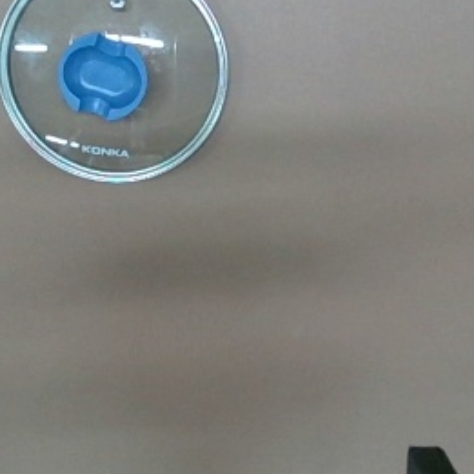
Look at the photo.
Quick check: width of the blue knob? [centimeters] Roughly is fine. Say it as you would aloud.
six centimetres
Looking at this photo, what's the depth of the blue knob? [centimeters] Roughly is fine. Say it as you would aloud.
fifty centimetres
